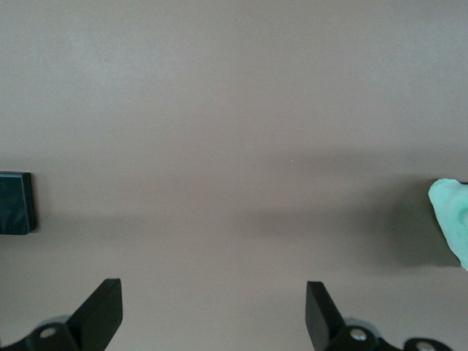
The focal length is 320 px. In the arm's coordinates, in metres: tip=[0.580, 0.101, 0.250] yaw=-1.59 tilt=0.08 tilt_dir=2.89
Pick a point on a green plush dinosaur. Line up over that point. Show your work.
Green plush dinosaur: at (464, 205)
Where the gripper would land: (231, 181)
Gap right in the image ≈ 0.263 m
Gap up in the image ≈ -0.016 m
Image right, in the arm's axes = (cos(yaw), sin(yaw)) = (cos(-1.59), sin(-1.59)) = (-0.019, -1.000)
Image up, in the arm's axes = (-sin(yaw), cos(yaw)) = (1.000, -0.019)
Move = gap right × image right + gap up × image up = 0.263 × (-0.019, -1.000) + (-0.016) × (1.000, -0.019) = (-0.021, -0.263) m
Goal = tip + move = (0.580, 0.101) + (-0.021, -0.263) = (0.559, -0.162) m
Length of the move = √((-0.021)² + (-0.263)²) = 0.264 m
Already lined up (within 0.02 m)? 0.264 ≥ 0.02, so no
